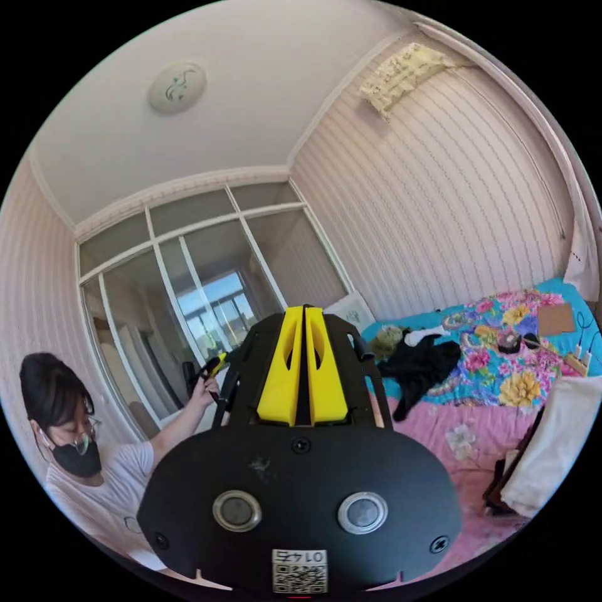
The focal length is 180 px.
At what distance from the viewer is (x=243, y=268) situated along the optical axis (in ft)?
5.454

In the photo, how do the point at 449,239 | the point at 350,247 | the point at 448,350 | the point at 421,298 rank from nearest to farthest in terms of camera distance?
1. the point at 448,350
2. the point at 449,239
3. the point at 421,298
4. the point at 350,247

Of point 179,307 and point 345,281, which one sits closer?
point 179,307

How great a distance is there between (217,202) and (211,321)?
1.286m

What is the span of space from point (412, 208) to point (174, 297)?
217.1 centimetres

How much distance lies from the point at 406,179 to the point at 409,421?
1.724 metres

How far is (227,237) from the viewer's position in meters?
1.601

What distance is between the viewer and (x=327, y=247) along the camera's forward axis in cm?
212.0

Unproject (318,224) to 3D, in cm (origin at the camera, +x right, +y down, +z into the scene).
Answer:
(19.9, -104.0, 207.4)

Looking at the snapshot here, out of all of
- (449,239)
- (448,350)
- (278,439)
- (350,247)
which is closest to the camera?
(278,439)

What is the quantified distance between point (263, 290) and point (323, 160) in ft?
5.377

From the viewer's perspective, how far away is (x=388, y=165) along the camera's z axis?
45.26 inches

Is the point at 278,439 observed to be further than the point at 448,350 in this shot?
No

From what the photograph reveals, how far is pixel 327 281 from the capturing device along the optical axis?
2142mm

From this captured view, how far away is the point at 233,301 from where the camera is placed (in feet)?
5.170

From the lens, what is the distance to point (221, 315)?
1.495 metres

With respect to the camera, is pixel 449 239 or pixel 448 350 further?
pixel 449 239

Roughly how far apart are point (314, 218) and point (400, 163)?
121.8 cm

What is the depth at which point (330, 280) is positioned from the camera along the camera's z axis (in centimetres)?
216.1

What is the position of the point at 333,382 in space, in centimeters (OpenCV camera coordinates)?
(1.3, 3.1, 6.8)

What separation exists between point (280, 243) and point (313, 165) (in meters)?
1.075

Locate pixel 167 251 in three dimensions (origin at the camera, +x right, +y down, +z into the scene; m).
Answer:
(-1.241, -0.511, 1.296)

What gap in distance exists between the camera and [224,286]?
155.9 cm
